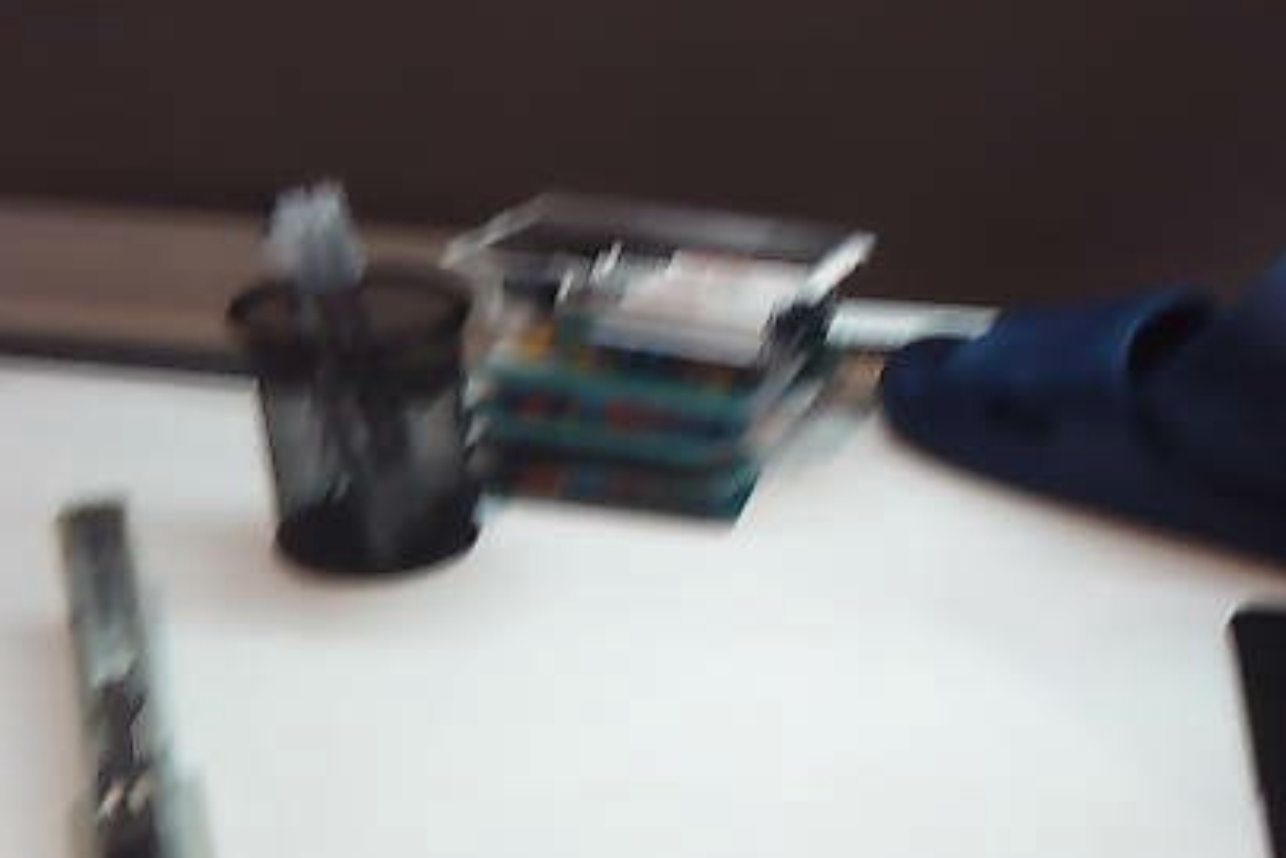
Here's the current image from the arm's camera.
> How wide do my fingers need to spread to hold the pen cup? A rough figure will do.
roughly 3 inches
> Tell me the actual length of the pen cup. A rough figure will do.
roughly 4 inches
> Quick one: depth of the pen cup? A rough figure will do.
roughly 21 inches
